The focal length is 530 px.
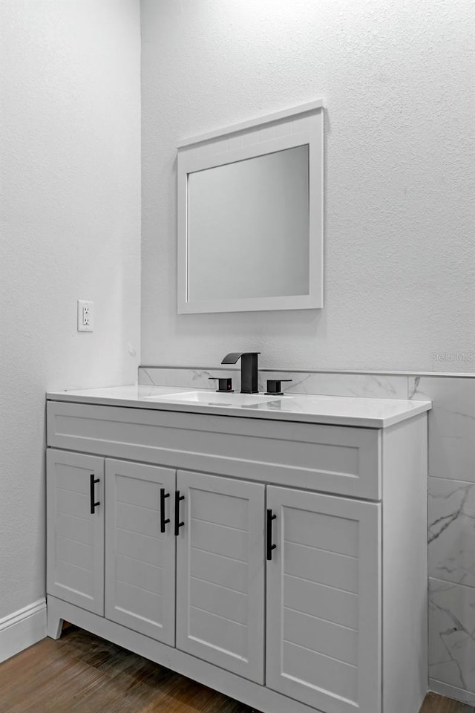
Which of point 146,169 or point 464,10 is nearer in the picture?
point 464,10

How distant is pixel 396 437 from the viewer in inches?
50.2

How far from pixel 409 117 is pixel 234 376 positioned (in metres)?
1.02

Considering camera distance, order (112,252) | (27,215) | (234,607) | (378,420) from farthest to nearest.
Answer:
1. (112,252)
2. (27,215)
3. (234,607)
4. (378,420)

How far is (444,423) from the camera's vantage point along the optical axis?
1.51 meters

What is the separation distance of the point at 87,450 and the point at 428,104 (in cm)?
150

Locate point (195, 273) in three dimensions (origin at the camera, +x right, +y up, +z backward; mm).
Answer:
(-163, 322, -2049)

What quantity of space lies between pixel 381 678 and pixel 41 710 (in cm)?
91

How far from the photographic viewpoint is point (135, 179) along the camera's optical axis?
219 centimetres

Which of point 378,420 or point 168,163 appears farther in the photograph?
point 168,163

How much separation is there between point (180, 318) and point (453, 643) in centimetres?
141

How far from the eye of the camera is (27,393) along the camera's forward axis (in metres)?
1.78

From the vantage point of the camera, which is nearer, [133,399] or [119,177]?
[133,399]

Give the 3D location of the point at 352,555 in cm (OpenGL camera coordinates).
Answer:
(26, -45, -120)

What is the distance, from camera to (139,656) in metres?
1.66

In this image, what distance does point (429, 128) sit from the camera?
1.55 meters

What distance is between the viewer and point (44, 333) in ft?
6.01

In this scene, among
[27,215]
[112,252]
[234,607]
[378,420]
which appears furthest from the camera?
[112,252]

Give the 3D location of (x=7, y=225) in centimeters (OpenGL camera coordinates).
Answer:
(-74, 42, -170)

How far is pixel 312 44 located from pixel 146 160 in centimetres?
79

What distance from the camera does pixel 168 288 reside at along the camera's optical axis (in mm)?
2139

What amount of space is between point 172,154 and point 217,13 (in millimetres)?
533

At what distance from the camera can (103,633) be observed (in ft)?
5.47
